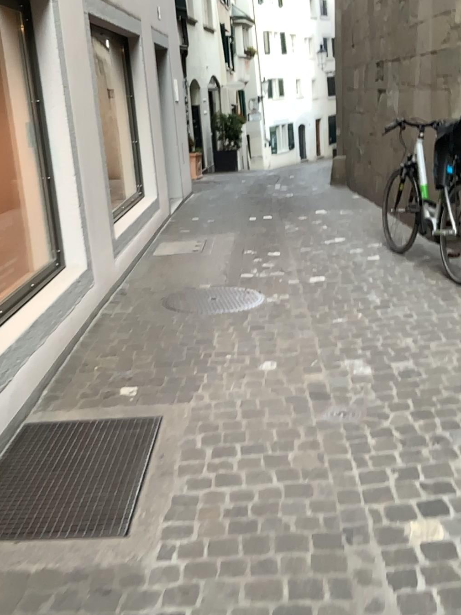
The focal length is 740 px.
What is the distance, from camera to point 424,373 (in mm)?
3608

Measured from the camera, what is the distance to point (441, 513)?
2.48m

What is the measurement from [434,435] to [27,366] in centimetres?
191

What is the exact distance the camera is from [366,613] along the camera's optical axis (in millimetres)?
2095

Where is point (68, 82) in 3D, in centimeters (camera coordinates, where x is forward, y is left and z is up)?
(456, 102, 141)

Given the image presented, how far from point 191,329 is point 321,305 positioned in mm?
904

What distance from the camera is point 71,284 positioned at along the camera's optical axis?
4.61 m

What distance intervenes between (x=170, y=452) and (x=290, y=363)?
1.08 m

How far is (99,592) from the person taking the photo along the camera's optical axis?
2272 mm

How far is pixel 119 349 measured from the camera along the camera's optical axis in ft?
14.3

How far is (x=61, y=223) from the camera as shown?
4.82 metres

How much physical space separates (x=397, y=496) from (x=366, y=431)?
0.51 m

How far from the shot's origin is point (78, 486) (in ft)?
9.43

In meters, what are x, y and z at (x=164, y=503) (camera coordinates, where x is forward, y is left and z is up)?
(2.71, 0.24, -0.71)

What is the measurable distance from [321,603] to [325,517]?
0.42 metres

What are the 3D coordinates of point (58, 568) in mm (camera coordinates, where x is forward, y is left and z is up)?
(2396, 549, -831)

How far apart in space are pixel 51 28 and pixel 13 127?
74 cm

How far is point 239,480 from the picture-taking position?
2.82 m
